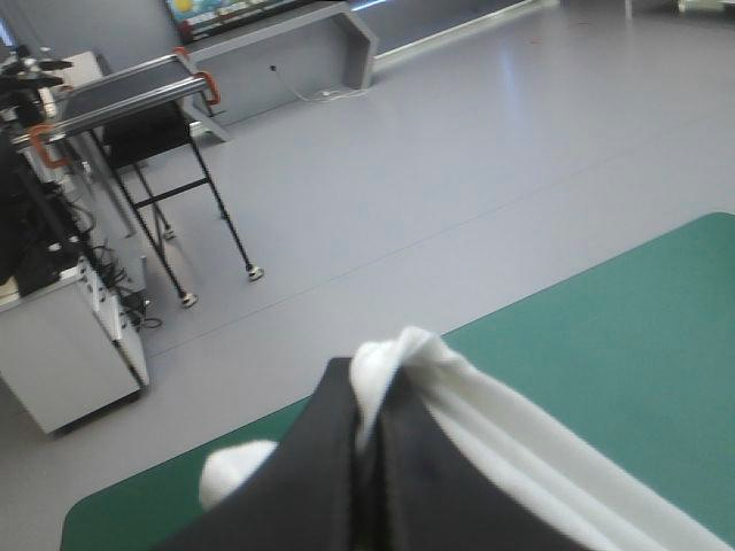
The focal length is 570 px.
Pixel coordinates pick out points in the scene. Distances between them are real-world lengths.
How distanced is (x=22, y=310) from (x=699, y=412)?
213.5 centimetres

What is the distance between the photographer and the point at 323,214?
335.8 centimetres

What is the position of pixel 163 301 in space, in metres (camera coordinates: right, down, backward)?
(-1.040, 0.282, -2.979)

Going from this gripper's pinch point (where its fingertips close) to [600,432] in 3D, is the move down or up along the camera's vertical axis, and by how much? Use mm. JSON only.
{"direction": "down", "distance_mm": 190}

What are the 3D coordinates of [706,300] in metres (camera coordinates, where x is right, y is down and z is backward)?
(0.496, 0.076, -0.828)

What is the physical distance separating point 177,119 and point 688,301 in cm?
249.0

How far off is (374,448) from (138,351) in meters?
2.660

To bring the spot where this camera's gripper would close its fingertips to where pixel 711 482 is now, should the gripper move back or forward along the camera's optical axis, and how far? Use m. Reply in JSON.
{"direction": "forward", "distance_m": 0.478}

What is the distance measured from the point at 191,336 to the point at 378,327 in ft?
3.000

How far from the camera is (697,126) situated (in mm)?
3014

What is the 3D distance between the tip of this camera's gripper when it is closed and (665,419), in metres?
0.682

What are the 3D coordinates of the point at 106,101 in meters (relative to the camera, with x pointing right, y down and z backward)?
(-1.171, -0.667, -2.616)

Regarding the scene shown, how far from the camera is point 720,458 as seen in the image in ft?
2.030

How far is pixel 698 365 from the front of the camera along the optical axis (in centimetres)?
73.1

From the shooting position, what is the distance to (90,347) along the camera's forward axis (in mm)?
2222

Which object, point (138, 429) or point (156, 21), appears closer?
point (138, 429)

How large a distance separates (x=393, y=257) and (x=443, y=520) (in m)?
2.685

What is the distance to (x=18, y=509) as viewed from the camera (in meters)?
2.013

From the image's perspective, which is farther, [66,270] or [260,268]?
[260,268]

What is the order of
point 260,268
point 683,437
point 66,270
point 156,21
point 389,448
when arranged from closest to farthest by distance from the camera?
1. point 389,448
2. point 683,437
3. point 66,270
4. point 260,268
5. point 156,21

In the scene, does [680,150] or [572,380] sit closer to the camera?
[572,380]

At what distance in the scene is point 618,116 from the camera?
11.092 feet

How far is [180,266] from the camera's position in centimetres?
327.7

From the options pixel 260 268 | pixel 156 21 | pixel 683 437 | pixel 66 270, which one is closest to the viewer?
pixel 683 437

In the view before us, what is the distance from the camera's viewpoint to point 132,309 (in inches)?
108.54

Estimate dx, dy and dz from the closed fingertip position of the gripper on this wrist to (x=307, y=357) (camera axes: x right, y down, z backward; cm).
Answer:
(-22.6, 41.4, -217.0)

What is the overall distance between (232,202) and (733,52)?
3437 mm
